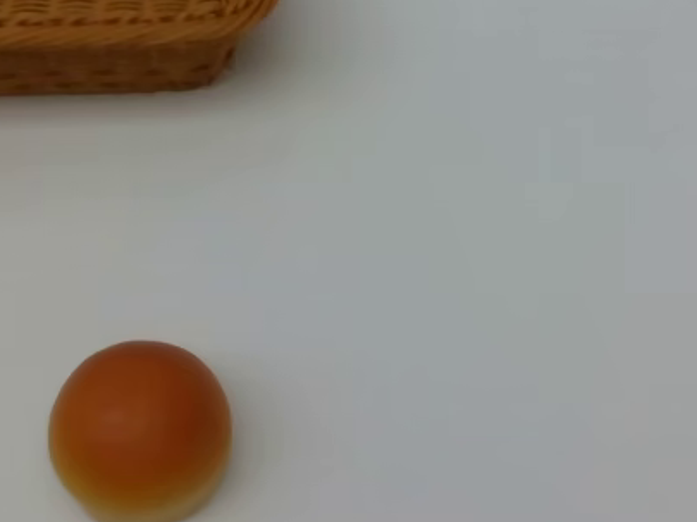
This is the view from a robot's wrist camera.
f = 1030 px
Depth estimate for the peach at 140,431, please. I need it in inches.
about 14.4in

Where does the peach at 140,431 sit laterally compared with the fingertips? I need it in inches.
left 2.6in

